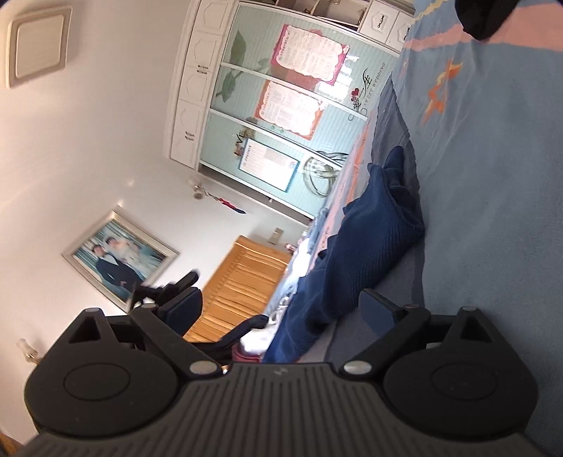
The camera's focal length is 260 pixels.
<question>Now determine: the wardrobe at (274, 116) or the point at (134, 245), which is farther from the camera?</question>
<answer>the wardrobe at (274, 116)</answer>
<question>distance camera the bed at (493, 211)
Give it in m.</question>
<answer>0.11 meters</answer>
<question>Straight-line distance, the wooden headboard at (243, 285) to the bed at (493, 211)? Give it in m.</question>
<answer>2.00 meters</answer>
<question>Is the point at (75, 175) or is the point at (436, 196) the farther one from the camera?</question>
<answer>the point at (75, 175)</answer>
<question>Give me the range from the camera to the wooden headboard at (243, 285). Give it in m.</question>
<answer>2.01 meters</answer>
